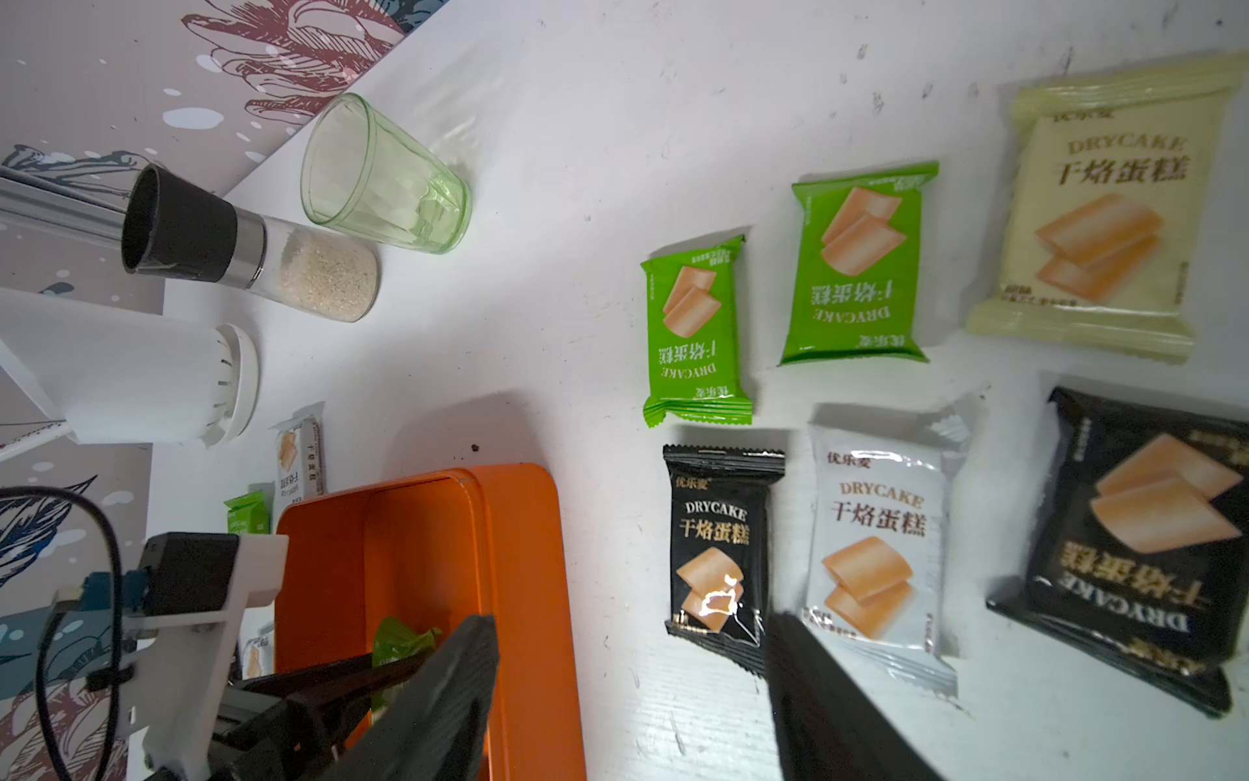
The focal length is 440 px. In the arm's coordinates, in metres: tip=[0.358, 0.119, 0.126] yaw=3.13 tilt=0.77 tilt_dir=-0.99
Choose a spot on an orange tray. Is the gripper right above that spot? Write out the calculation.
Orange tray: pixel (444, 546)
Going straight down, the gripper lands at: (742, 552)
Offset right in the picture ≈ -0.198 m
Offset up in the picture ≈ -0.017 m
Picture right, in the arm's axes = (cos(yaw), sin(yaw)) = (cos(3.13), sin(3.13)) = (-1.000, 0.012)
Picture up, in the arm's axes = (-sin(yaw), cos(yaw)) = (-0.012, -1.000)
Move = offset right * picture right + offset up * picture up = -0.198 * (-1.000, 0.012) + (-0.017) * (-0.012, -1.000) = (0.198, 0.015) m
New position = tip + move = (0.358, 0.119) + (0.198, 0.015) = (0.556, 0.134) m
Length of the move = sqrt(0.198^2 + 0.015^2) = 0.199 m
Lined up (within 0.02 m)? 0.199 >= 0.02, so no
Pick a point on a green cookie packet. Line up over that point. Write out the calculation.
Green cookie packet: pixel (856, 283)
Going straight down, the gripper lands at: (742, 552)
Offset right in the picture ≈ 0.049 m
Offset up in the picture ≈ 0.101 m
Picture right, in the arm's axes = (cos(yaw), sin(yaw)) = (cos(3.13), sin(3.13)) = (-1.000, 0.012)
Picture up, in the arm's axes = (-sin(yaw), cos(yaw)) = (-0.012, -1.000)
Move = offset right * picture right + offset up * picture up = 0.049 * (-1.000, 0.012) + 0.101 * (-0.012, -1.000) = (-0.050, -0.100) m
New position = tip + move = (0.358, 0.119) + (-0.050, -0.100) = (0.308, 0.019) m
Length of the move = sqrt((-0.050)^2 + (-0.100)^2) = 0.112 m
Lined up already (within 0.02 m)? 0.112 >= 0.02, so no
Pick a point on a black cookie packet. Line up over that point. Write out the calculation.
Black cookie packet: pixel (722, 481)
Going straight down, the gripper lands at: (742, 552)
Offset right in the picture ≈ -0.007 m
Offset up in the picture ≈ 0.028 m
Picture right, in the arm's axes = (cos(yaw), sin(yaw)) = (cos(3.13), sin(3.13)) = (-1.000, 0.012)
Picture up, in the arm's axes = (-sin(yaw), cos(yaw)) = (-0.012, -1.000)
Move = offset right * picture right + offset up * picture up = -0.007 * (-1.000, 0.012) + 0.028 * (-0.012, -1.000) = (0.007, -0.028) m
New position = tip + move = (0.358, 0.119) + (0.007, -0.028) = (0.365, 0.091) m
Length of the move = sqrt(0.007^2 + (-0.028)^2) = 0.029 m
Lined up already (within 0.02 m)? 0.029 >= 0.02, so no
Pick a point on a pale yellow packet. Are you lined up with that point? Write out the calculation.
Pale yellow packet: pixel (1116, 137)
Going straight down, the gripper lands at: (742, 552)
Offset right in the picture ≈ 0.126 m
Offset up in the picture ≈ 0.133 m
Picture right, in the arm's axes = (cos(yaw), sin(yaw)) = (cos(3.13), sin(3.13)) = (-1.000, 0.012)
Picture up, in the arm's axes = (-sin(yaw), cos(yaw)) = (-0.012, -1.000)
Move = offset right * picture right + offset up * picture up = 0.126 * (-1.000, 0.012) + 0.133 * (-0.012, -1.000) = (-0.128, -0.131) m
New position = tip + move = (0.358, 0.119) + (-0.128, -0.131) = (0.230, -0.012) m
Length of the move = sqrt((-0.128)^2 + (-0.131)^2) = 0.183 m
Lined up (within 0.02 m)? 0.183 >= 0.02, so no
